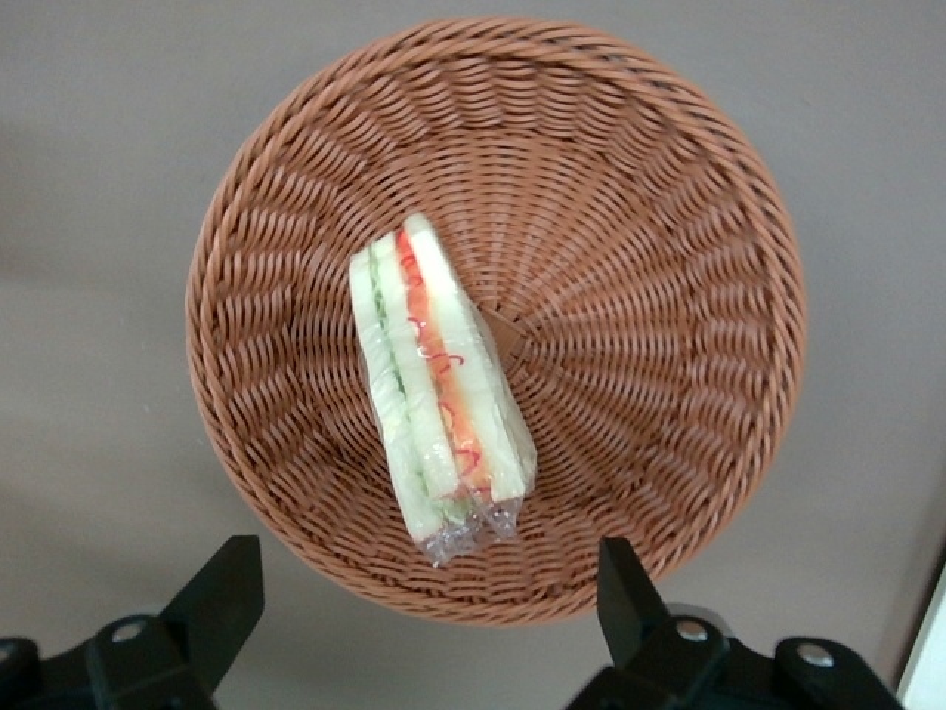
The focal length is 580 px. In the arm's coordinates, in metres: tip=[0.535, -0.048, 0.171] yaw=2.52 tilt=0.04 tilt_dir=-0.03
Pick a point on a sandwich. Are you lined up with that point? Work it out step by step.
Sandwich: pixel (436, 400)
Spot straight below the gripper: (447, 482)
Gap right in the image: about -0.005 m
Gap up in the image: about 0.025 m
Image right, in the arm's axes = (cos(yaw), sin(yaw)) = (cos(2.52), sin(2.52)) = (-0.813, 0.582)
Image up, in the arm's axes = (-sin(yaw), cos(yaw)) = (-0.582, -0.813)
Move = gap right * image right + gap up * image up = -0.005 * (-0.813, 0.582) + 0.025 * (-0.582, -0.813) = (-0.010, -0.023) m
New position = tip + move = (0.535, -0.048) + (-0.010, -0.023) = (0.525, -0.071) m
Length of the move = sqrt((-0.010)^2 + (-0.023)^2) = 0.025 m
Lined up (within 0.02 m)? 0.025 >= 0.02, so no
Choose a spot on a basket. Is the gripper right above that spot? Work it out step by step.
Basket: pixel (665, 296)
Spot straight below the gripper: (447, 482)
Gap right in the image: about 0.108 m
Gap up in the image: about 0.057 m
Image right, in the arm's axes = (cos(yaw), sin(yaw)) = (cos(2.52), sin(2.52)) = (-0.813, 0.582)
Image up, in the arm's axes = (-sin(yaw), cos(yaw)) = (-0.582, -0.813)
Move = gap right * image right + gap up * image up = 0.108 * (-0.813, 0.582) + 0.057 * (-0.582, -0.813) = (-0.121, 0.017) m
New position = tip + move = (0.535, -0.048) + (-0.121, 0.017) = (0.414, -0.031) m
Length of the move = sqrt((-0.121)^2 + 0.017^2) = 0.122 m
Lined up (within 0.02 m)? 0.122 >= 0.02, so no
